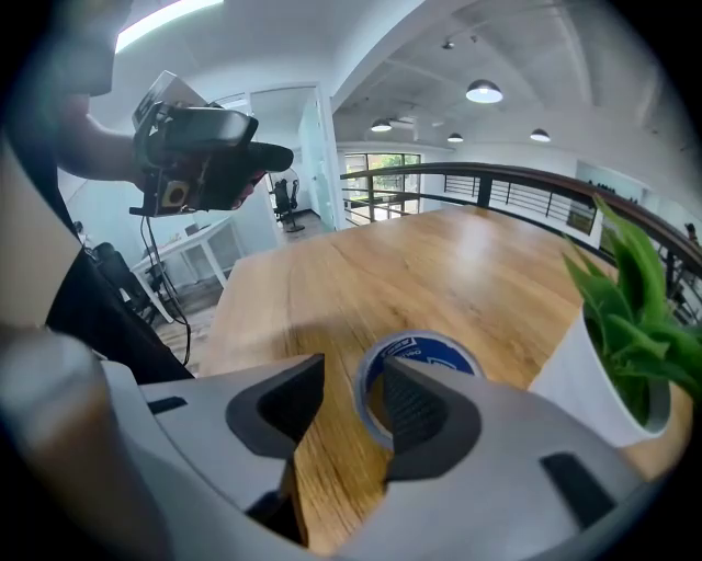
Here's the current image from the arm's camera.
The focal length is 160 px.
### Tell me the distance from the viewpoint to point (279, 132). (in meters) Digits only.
2.801

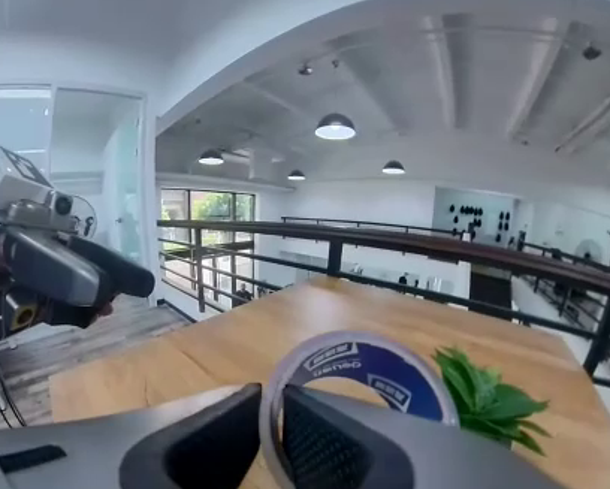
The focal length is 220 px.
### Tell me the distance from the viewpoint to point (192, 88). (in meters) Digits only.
1.686

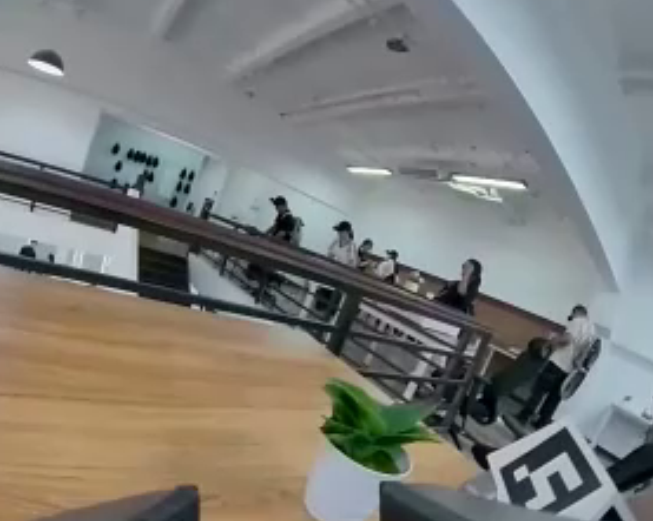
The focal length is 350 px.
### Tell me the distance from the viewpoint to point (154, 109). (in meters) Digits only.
4.951

